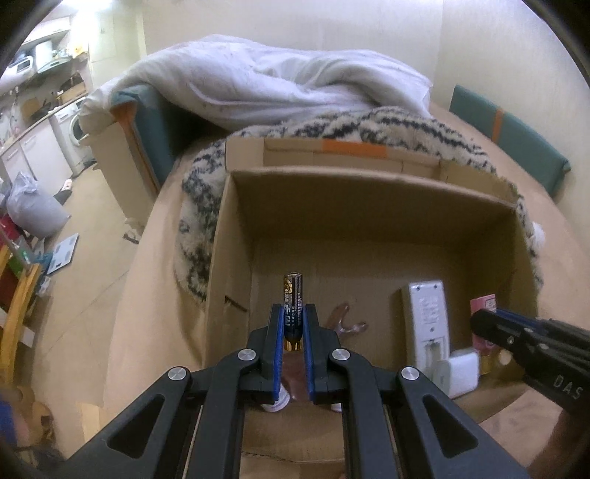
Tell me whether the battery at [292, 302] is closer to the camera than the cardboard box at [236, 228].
yes
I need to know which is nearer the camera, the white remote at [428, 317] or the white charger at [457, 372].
white charger
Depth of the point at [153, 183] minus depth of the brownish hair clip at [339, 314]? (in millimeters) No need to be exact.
199
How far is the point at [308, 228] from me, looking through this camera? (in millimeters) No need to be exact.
222
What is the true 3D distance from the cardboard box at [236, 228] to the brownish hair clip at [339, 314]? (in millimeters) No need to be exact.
127
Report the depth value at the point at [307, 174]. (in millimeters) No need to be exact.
152
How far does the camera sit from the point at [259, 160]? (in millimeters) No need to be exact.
281
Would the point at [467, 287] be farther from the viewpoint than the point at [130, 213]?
no
